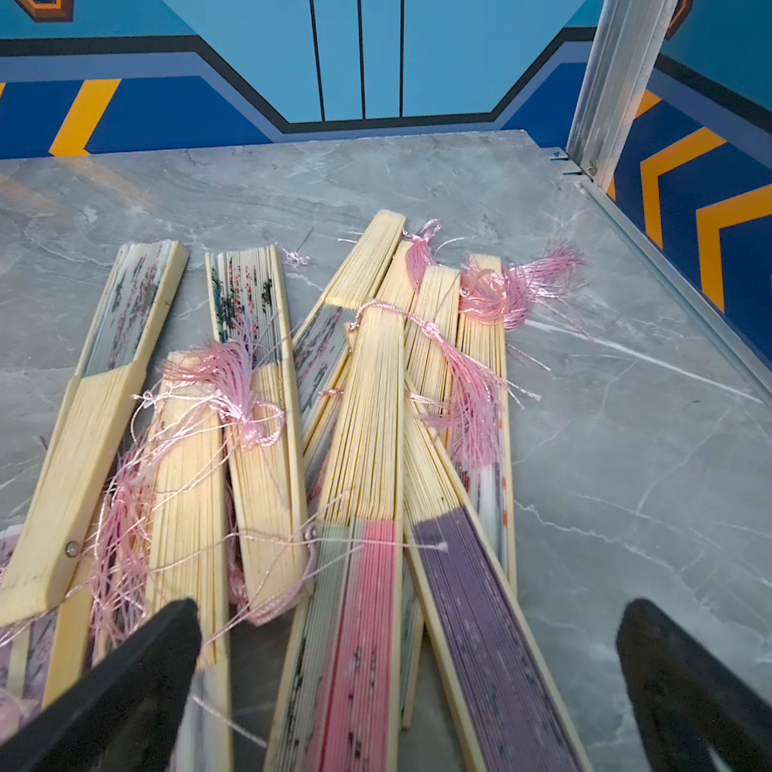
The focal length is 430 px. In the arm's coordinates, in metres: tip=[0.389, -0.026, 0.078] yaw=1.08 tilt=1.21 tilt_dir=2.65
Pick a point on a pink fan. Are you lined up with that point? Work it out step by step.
Pink fan: at (358, 635)
Where the gripper would land, going straight down: (408, 681)
Error right in the image: about -0.015 m
Error up in the image: about 0.008 m
Image right, in the arm's axes = (cos(yaw), sin(yaw)) = (cos(1.08), sin(1.08)) = (0.471, 0.882)
Image up, in the arm's axes = (-sin(yaw), cos(yaw)) = (-0.882, 0.471)
Move = error right * image right + error up * image up = -0.015 * (0.471, 0.882) + 0.008 * (-0.882, 0.471) = (-0.014, -0.009) m
Goal = tip + move = (0.389, -0.026) + (-0.014, -0.009) = (0.375, -0.035) m
Length of the move = sqrt((-0.014)^2 + (-0.009)^2) = 0.017 m
Lined up (within 0.02 m)? 0.017 < 0.02, so yes
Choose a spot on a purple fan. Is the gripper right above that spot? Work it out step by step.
Purple fan: at (487, 628)
Where the gripper would land, going straight down: (408, 681)
Error right in the image: about 0.024 m
Error up in the image: about 0.012 m
Image right, in the arm's axes = (cos(yaw), sin(yaw)) = (cos(1.08), sin(1.08)) = (0.471, 0.882)
Image up, in the arm's axes = (-sin(yaw), cos(yaw)) = (-0.882, 0.471)
Move = error right * image right + error up * image up = 0.024 * (0.471, 0.882) + 0.012 * (-0.882, 0.471) = (0.001, 0.027) m
Goal = tip + move = (0.389, -0.026) + (0.001, 0.027) = (0.390, 0.001) m
Length of the move = sqrt(0.001^2 + 0.027^2) = 0.027 m
Lined up (within 0.02 m)? 0.027 >= 0.02, so no
